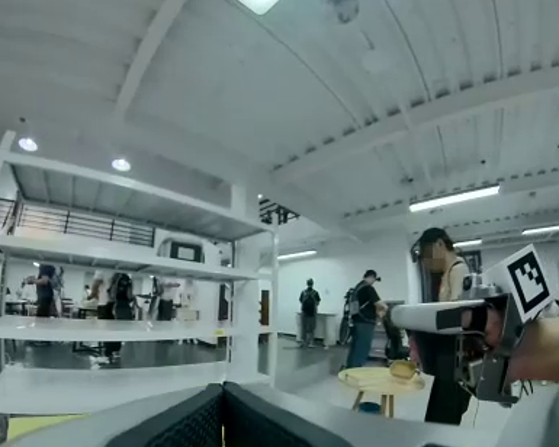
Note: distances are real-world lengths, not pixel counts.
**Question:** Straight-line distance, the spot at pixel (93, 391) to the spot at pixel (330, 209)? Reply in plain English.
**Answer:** Approximately 4.06 meters.

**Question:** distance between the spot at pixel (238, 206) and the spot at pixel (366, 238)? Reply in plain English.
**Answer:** roughly 3.66 meters

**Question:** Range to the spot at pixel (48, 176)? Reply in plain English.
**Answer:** It's roughly 0.82 meters from the lens.

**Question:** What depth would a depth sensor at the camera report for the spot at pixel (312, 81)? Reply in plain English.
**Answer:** The spot at pixel (312, 81) sits about 1.79 meters away.

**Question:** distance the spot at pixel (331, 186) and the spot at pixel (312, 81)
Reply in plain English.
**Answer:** They're about 1.80 meters apart.

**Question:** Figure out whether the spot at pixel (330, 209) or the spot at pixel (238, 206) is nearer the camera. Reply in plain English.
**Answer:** The closer one is the spot at pixel (238, 206).

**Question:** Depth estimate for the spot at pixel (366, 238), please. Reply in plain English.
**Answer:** 5.15 meters from the camera.

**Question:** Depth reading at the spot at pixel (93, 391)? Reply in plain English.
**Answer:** Depth: 0.70 meters.

